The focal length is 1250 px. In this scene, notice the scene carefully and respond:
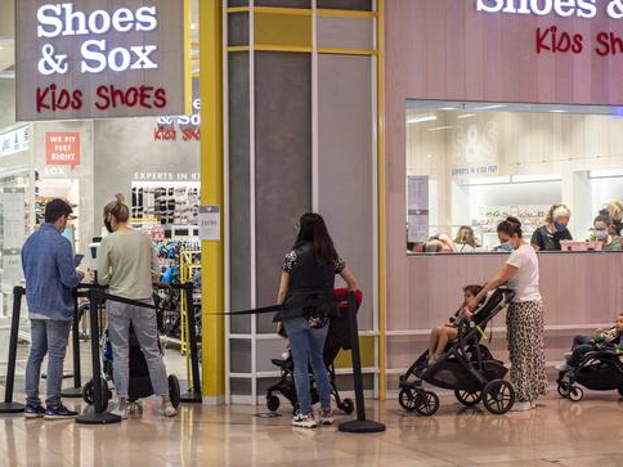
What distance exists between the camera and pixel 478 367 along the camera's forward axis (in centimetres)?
1014

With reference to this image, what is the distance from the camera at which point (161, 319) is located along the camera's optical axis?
587 inches

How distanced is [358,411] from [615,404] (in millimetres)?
2641

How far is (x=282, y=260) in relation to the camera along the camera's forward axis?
1076 centimetres

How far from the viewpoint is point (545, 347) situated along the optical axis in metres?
11.4

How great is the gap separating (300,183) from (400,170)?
0.96m

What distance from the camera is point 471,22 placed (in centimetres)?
1129

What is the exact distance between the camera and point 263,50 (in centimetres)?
1074

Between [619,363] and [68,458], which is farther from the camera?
[619,363]

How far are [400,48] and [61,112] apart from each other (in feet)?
10.1

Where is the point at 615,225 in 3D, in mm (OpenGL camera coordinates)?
(2961, 75, -12078)

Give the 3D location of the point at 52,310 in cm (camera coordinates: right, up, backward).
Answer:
(-205, -61, -997)

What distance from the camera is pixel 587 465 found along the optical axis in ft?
25.7

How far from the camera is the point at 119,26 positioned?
11.1 meters

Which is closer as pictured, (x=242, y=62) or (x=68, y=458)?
(x=68, y=458)

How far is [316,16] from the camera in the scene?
10.8 meters

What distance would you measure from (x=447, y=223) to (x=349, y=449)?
11.5 ft

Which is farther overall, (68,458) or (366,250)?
(366,250)

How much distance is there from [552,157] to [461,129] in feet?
3.64

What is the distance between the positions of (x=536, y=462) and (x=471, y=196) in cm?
418

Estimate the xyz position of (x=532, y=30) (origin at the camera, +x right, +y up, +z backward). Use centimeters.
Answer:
(204, 188, -1147)
